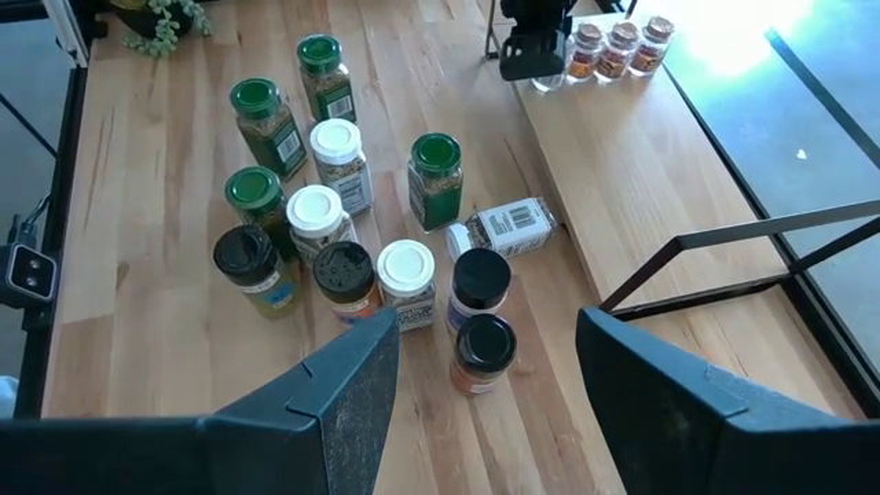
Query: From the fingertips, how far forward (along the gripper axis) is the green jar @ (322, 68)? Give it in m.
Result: 0.396 metres.
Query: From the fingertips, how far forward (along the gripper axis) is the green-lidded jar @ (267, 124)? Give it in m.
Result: 0.354 metres.
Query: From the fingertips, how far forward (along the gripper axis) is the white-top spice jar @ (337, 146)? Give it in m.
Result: 0.307 metres.
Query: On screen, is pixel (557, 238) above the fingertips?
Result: Yes.
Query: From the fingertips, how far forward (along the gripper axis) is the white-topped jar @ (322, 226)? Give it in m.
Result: 0.246 metres.
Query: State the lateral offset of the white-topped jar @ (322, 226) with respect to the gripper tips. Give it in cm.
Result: Left by 11.2 centimetres.
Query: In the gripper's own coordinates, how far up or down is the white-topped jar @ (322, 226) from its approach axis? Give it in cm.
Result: Down by 5.5 centimetres.
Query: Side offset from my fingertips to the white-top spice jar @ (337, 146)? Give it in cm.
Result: Left by 10.9 centimetres.
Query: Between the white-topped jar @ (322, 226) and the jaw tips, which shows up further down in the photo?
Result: The jaw tips.
